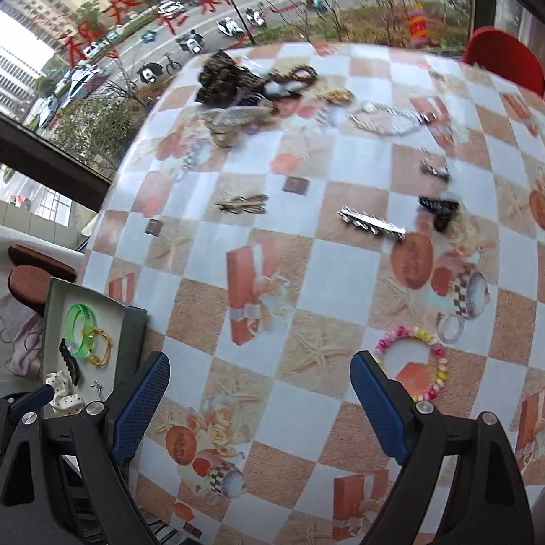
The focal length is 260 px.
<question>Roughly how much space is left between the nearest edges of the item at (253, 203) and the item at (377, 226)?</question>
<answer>Around 0.08 m.</answer>
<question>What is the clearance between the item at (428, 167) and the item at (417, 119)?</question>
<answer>Around 0.03 m.</answer>
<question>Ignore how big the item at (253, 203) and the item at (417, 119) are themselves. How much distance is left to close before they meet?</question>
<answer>Around 0.14 m.</answer>
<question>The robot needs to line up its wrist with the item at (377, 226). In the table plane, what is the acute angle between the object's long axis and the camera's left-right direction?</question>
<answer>Around 27°.</answer>
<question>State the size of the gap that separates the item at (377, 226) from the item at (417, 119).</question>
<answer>Around 0.11 m.</answer>
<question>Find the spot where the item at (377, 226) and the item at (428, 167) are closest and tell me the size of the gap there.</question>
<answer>Around 0.08 m.</answer>
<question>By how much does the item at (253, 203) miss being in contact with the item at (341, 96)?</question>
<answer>Around 0.16 m.</answer>
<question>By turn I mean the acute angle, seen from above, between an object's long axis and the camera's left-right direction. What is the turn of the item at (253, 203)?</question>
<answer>Around 7°.</answer>
